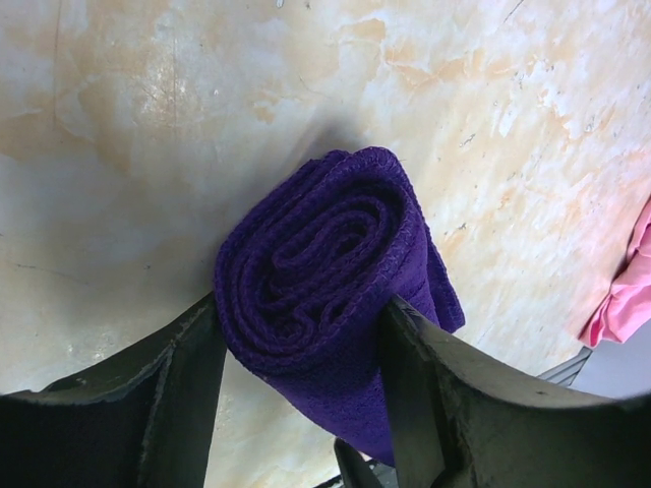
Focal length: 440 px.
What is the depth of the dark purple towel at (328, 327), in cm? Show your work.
Real size ≈ 7.1 cm
Edges: (278, 390), (421, 212)
Size in pixels = √((421 − 278)² + (390 − 212)²) = 228 px
Distance from the camera = focal length × real size ÷ size in pixels = 440 × 7.1 ÷ 228 = 13.7 cm
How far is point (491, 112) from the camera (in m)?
0.204
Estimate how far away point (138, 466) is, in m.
0.070
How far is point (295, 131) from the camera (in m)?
0.139
